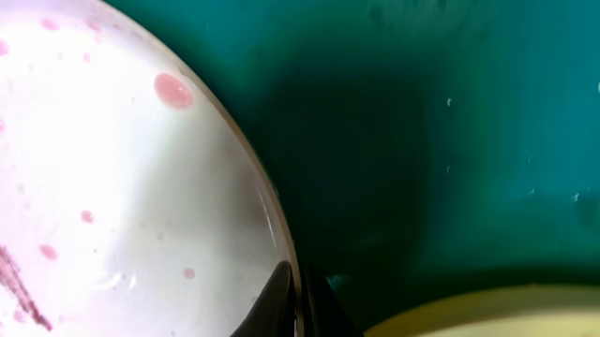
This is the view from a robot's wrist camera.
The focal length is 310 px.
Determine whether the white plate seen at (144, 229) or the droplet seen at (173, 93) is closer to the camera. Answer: the droplet
